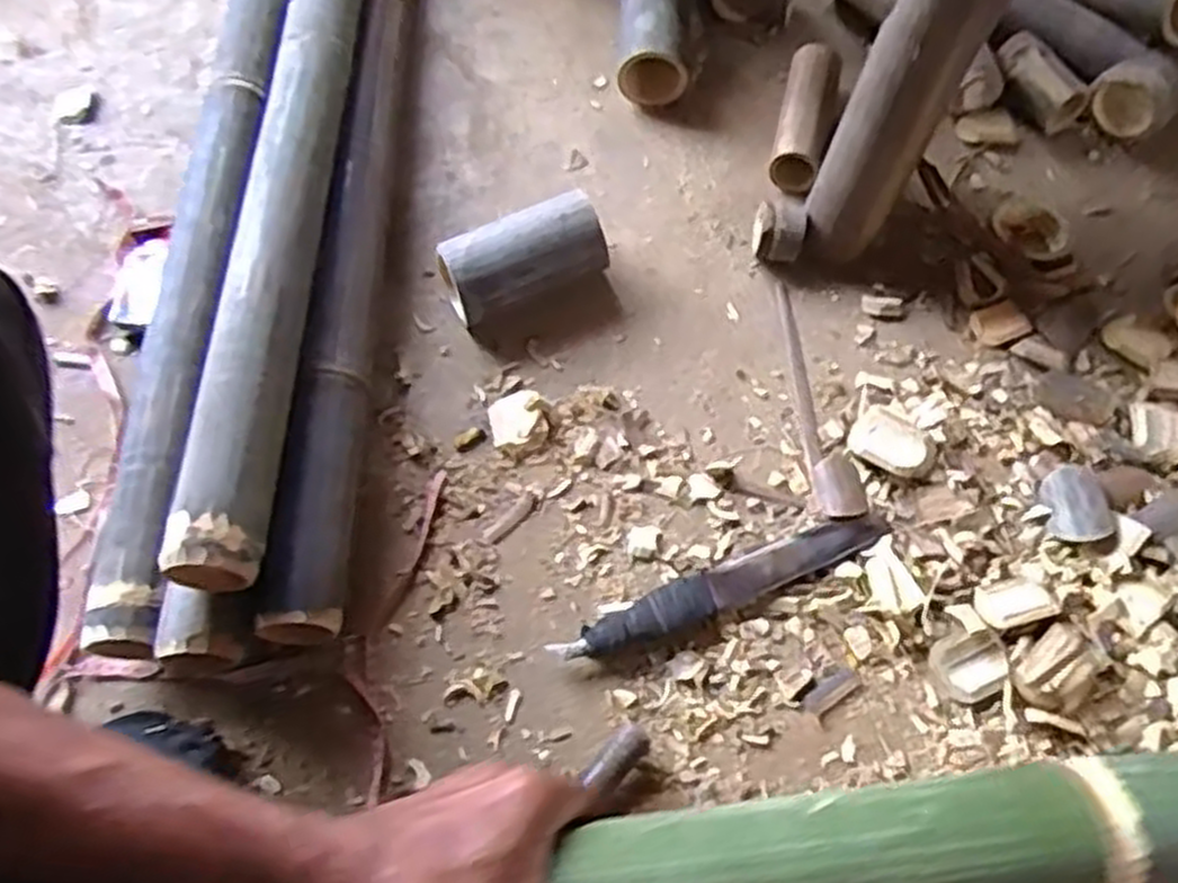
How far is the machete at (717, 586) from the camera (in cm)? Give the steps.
Edges: (562, 658), (880, 519)
True size ≈ 27.5 cm
Size in the image = √((880 − 562)² + (658 − 519)²) = 347 px
Focal length ≈ 890 px
Distance = focal length × true size / size in the image = 890 × 27.5 / 347 = 70.5 cm
